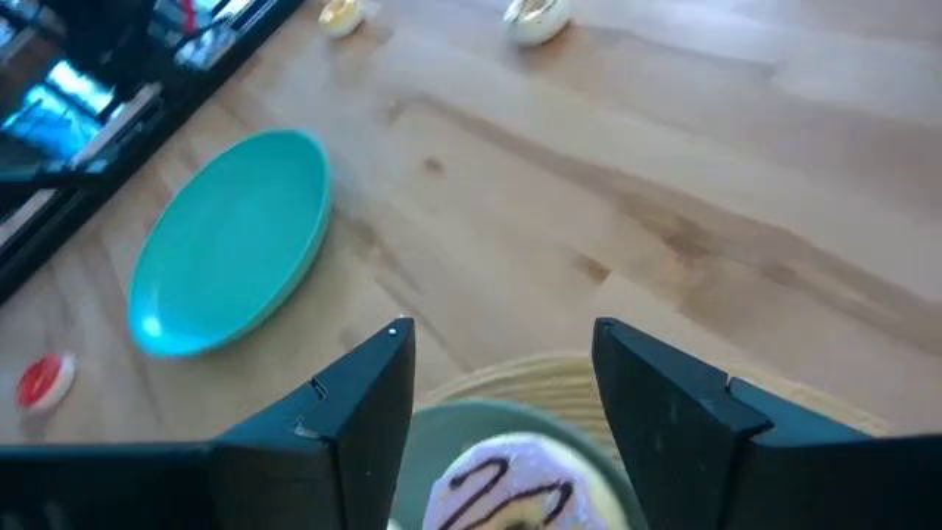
To be level with the teal plate @ (237, 236), the gripper must still advance 0.278 m.
Centering the tool tip on the teal plate @ (237, 236) calls for a sideways translation of 0.200 m left.
